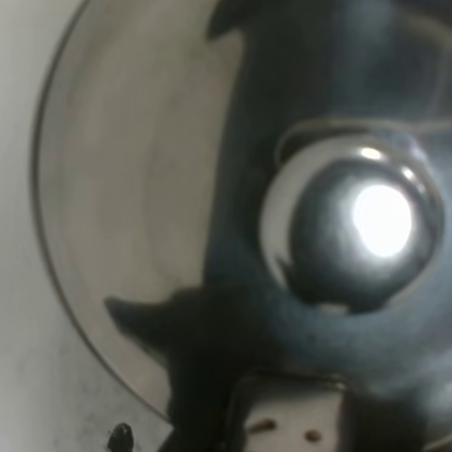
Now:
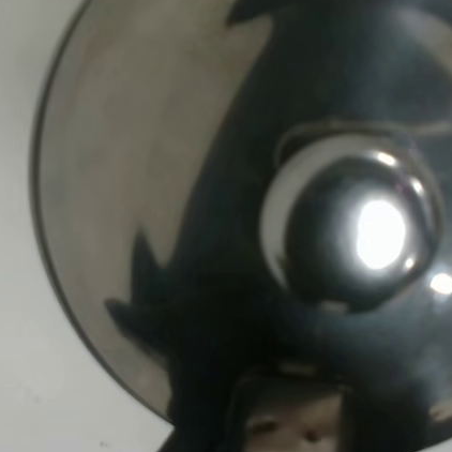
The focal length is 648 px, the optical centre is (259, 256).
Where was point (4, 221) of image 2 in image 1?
out of view
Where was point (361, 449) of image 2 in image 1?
on the gripper
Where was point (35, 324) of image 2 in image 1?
out of view
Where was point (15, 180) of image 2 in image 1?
out of view
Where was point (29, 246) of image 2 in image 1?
out of view
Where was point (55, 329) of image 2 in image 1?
out of view
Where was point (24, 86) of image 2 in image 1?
out of view
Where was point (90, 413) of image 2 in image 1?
out of view
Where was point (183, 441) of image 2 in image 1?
on the gripper
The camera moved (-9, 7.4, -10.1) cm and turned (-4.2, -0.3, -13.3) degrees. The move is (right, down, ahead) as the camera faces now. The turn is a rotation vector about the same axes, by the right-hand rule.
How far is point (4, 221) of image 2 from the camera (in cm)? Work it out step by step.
In image 1: out of view, so can't triangulate
Depth ≈ 33.6 cm
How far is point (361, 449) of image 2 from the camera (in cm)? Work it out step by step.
In image 1: it moves with the camera, so can't triangulate
Depth ≈ 10.1 cm
